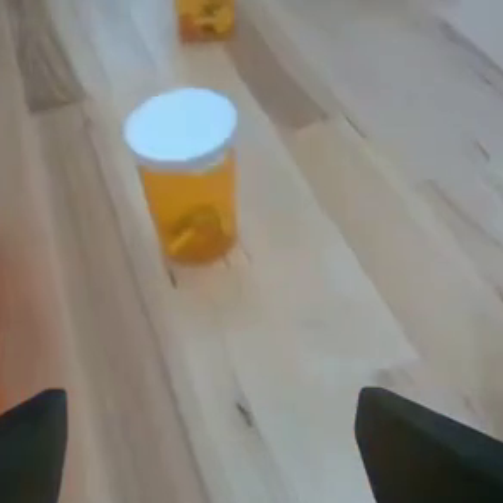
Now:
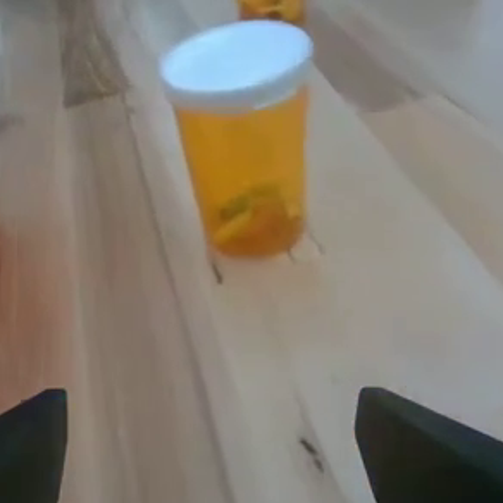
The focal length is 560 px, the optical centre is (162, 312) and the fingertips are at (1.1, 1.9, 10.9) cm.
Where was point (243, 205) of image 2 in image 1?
[189, 223]
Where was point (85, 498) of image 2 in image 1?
[87, 467]
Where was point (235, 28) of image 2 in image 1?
[179, 95]
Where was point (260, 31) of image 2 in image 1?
[199, 101]
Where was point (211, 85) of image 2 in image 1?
[163, 154]
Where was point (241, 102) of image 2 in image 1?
[186, 168]
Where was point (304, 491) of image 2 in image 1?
[241, 444]
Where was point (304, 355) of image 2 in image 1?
[238, 342]
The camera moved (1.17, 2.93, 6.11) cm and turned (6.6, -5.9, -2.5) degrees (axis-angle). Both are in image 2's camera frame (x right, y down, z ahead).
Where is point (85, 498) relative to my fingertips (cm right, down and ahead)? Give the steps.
In image 1: (87, 467)
Lens distortion: small
Corrected for the turn = (87, 467) rotated by (-6.6, 5.9, 2.5) degrees = (135, 535)
Parallax in x = 135 − 85 = 50 px
Pixels from centre = 135 − 162 = -27 px
Depth = (focal length × move right − pixels from centre × move ahead) ÷ parallax = (560 × 1.17 − (-27) × 6.11) ÷ 50 = (655.2 − (-164.97)) ÷ 50 = 820.17 ÷ 50 = 16.4 cm
Right of the camera = (x − centre x) × depth ÷ focal length = (85 − 162) × 16.4 ÷ 560 = -2.3 cm
Down from the camera = (y − centre y) × depth ÷ focal length = (498 − 312) × 16.4 ÷ 560 = 5.4 cm
Offset = (right, down, depth) − fingertips = (-2.3, 5.4, 16.4) − (1.1, 1.9, 10.9) = (-3.4, 3.5, 5.5) cm
Between the fingers? no
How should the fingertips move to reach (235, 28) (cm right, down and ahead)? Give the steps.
In image 1: (179, 95)
Lens distortion: small
Corrected for the turn = (179, 95) rotated by (-6.6, 5.9, 2.5) degrees = (243, 167)
Parallax in y = 167 − 28 = 139 px
Pixels from centre = 167 − 312 = -145 px
Depth = (focal length × move down − pixels from centre × move ahead) ÷ parallax = (560 × 2.93 − (-145) × 6.11) ÷ 139 = (1640.8 − (-885.95)) ÷ 139 = 2526.75 ÷ 139 = 18.2 cm
Right of the camera = (x − centre x) × depth ÷ focal length = (235 − 162) × 18.2 ÷ 560 = 2.4 cm
Down from the camera = (y − centre y) × depth ÷ focal length = (28 − 312) × 18.2 ÷ 560 = -9.2 cm
Offset = (right, down, depth) − fingertips = (2.4, -9.2, 18.2) − (1.1, 1.9, 10.9) = (1.3, -11.1, 7.3) cm
Between the fingers? no
